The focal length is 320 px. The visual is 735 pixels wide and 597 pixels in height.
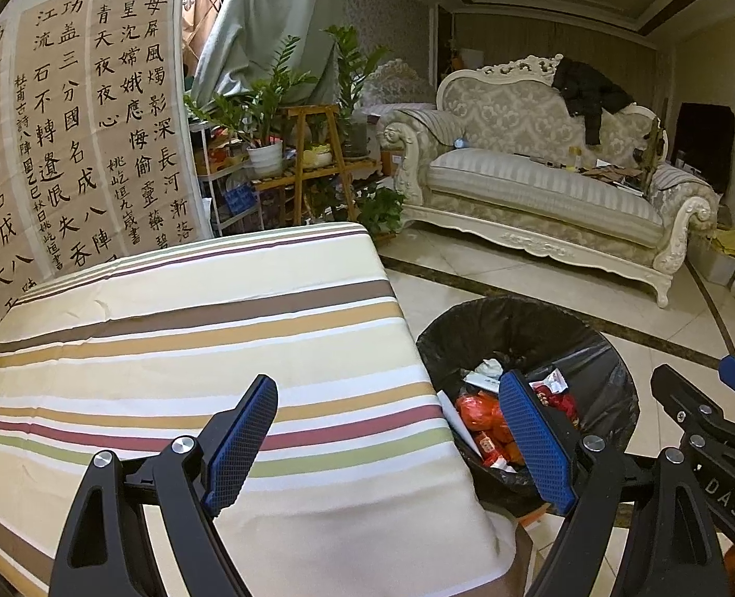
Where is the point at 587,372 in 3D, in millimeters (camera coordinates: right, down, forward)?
(280, 97, 332)

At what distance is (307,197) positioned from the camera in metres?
1.399

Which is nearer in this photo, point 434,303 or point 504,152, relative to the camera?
point 434,303

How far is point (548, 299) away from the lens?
1291 mm

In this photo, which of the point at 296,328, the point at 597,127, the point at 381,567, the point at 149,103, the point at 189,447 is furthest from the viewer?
the point at 597,127

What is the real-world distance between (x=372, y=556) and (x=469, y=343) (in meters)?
0.339

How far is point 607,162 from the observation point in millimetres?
1410

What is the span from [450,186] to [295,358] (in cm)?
146.8

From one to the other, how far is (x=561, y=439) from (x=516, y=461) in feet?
0.941

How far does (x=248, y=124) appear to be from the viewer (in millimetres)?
1157

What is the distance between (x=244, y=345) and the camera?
267 mm

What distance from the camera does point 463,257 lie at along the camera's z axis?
5.214ft

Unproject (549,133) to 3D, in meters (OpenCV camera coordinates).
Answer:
(1.117, -1.028, 1.553)

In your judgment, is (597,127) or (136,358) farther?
(597,127)

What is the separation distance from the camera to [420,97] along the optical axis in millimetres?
3291

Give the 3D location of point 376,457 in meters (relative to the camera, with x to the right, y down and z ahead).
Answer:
(0.004, 0.098, 0.181)

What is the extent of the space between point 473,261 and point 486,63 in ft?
14.171

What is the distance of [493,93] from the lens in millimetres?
1661

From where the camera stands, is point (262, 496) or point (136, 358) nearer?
point (262, 496)

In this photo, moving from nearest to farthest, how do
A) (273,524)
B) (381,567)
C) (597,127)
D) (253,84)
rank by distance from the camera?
(381,567) < (273,524) < (253,84) < (597,127)

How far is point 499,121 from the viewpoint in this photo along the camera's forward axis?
5.582ft

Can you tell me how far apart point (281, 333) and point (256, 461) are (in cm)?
12.3

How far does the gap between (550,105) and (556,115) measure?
0.073 metres
